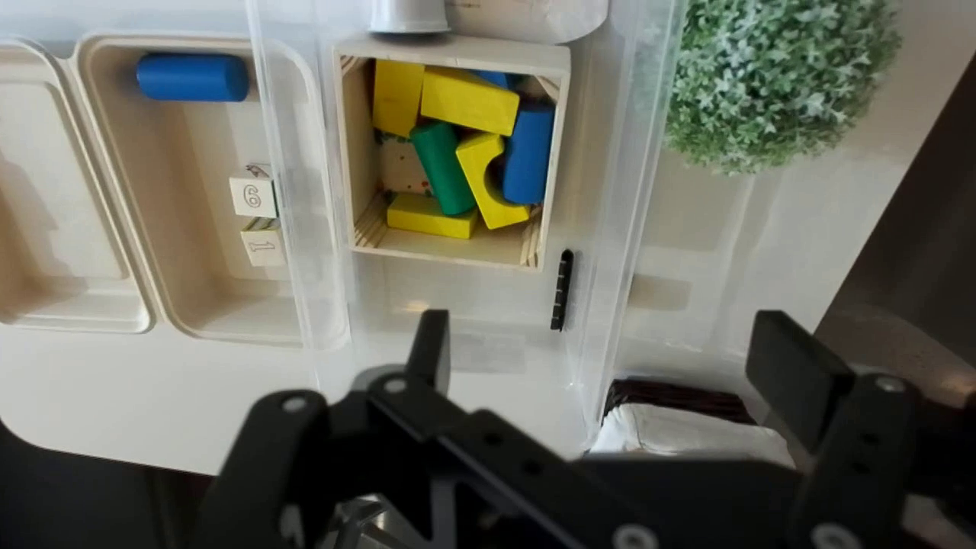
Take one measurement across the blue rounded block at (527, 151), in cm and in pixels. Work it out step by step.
Actual span ≈ 6.6 cm
Opposite edges: (520, 204), (534, 102)
Span in pixels = sqrt((534 - 520)^2 + (204 - 102)^2) = 103 px
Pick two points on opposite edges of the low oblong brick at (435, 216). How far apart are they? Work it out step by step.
Actual span ≈ 6.3 cm
Opposite edges: (387, 209), (476, 223)
Span in pixels = sqrt((476 - 387)^2 + (223 - 209)^2) = 90 px
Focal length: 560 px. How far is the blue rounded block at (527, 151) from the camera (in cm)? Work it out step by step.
Distance from the camera = focal length * actual span / span in pixels = 560 * 6.6 / 103 = 35.9 cm
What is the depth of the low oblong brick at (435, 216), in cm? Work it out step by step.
Distance from the camera = focal length * actual span / span in pixels = 560 * 6.3 / 90 = 39.2 cm
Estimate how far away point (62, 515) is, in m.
1.10
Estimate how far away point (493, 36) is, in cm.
35.3
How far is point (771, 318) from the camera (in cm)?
15.0
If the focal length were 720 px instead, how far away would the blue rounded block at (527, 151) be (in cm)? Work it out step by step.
Distance from the camera = focal length * actual span / span in pixels = 720 * 6.6 / 103 = 46.1 cm
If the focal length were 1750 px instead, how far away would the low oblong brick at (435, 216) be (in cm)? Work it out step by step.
Distance from the camera = focal length * actual span / span in pixels = 1750 * 6.3 / 90 = 122.5 cm
